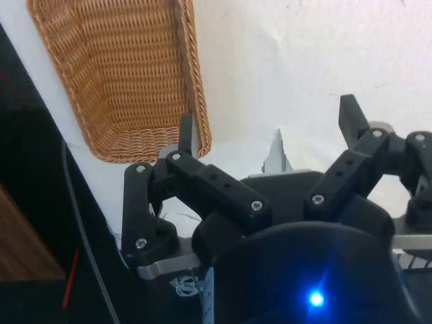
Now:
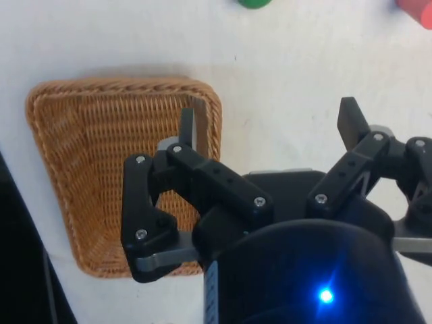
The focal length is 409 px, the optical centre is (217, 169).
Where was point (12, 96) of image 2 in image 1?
out of view
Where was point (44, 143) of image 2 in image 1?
[46, 35]
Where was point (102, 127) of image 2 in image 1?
[96, 23]
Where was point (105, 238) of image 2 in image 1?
[113, 130]
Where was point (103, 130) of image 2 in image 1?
[97, 26]
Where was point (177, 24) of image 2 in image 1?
out of view
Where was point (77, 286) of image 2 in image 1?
[97, 178]
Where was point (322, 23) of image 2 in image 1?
out of view
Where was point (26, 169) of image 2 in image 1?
[40, 67]
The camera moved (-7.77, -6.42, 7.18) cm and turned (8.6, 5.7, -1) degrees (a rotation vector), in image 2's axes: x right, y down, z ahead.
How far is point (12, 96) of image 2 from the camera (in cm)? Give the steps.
In image 1: out of view, so can't triangulate
Estimated depth ≈ 46.1 cm
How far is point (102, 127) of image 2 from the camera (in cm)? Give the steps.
In image 1: (96, 23)
Lens distortion: small
Without the rotation = (96, 23) rotated by (-8.6, -5.7, 1) degrees = (58, 83)
Disparity in x = 58 − 102 = -44 px
Pixels from centre = 58 − 217 = -159 px
Depth = (focal length × move right − pixels from centre × move ahead) ÷ disparity = (409 × (-7.77) − (-159) × 7.18) ÷ (-44) = (-3177.93 − (-1141.62)) ÷ (-44) = -2036.31 ÷ (-44) = 46.3 cm
